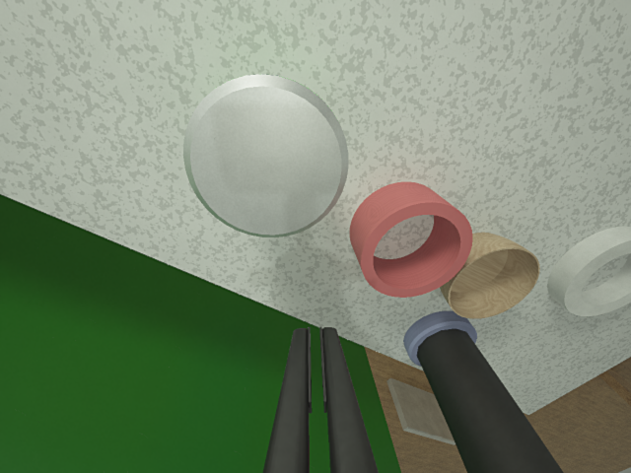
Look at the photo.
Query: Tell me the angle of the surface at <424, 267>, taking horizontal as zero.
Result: About 90°.
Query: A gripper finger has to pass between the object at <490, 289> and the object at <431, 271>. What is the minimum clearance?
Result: About 1.1 cm.
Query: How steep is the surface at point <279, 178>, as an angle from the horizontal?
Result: About 0°.
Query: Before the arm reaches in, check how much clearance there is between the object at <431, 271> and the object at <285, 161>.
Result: About 6.3 cm.
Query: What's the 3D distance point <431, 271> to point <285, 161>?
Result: About 19.7 cm.
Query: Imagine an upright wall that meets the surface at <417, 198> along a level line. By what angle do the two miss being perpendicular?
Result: About 89°.
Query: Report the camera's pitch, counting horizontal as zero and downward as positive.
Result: About 59°.
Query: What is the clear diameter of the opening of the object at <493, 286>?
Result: About 8.9 cm.
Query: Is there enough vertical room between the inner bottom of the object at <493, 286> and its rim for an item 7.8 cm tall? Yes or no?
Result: No.
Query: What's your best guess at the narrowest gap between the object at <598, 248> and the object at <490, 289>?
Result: About 6.4 cm.
